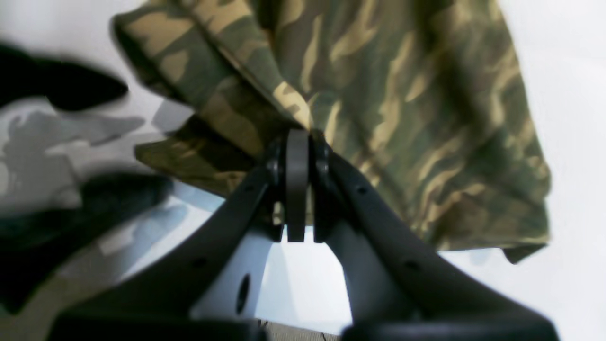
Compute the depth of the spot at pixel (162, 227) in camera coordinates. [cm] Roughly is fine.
22 centimeters

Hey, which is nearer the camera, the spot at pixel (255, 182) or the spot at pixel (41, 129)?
The spot at pixel (255, 182)

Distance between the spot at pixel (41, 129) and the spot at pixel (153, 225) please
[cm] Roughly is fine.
12 centimeters

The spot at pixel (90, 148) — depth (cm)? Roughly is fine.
21 centimeters

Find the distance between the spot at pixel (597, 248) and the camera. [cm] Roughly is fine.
27 centimeters

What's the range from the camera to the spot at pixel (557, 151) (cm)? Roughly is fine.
27 centimeters

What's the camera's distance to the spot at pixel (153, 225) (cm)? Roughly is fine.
22 centimeters

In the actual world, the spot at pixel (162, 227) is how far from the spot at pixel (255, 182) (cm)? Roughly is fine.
17 centimeters

